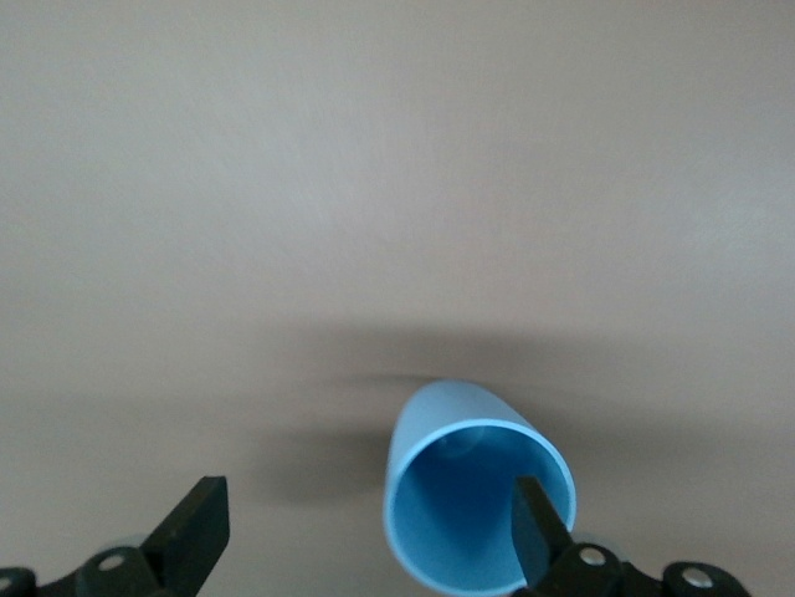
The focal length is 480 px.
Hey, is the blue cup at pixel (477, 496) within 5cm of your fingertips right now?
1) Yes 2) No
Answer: 2) No
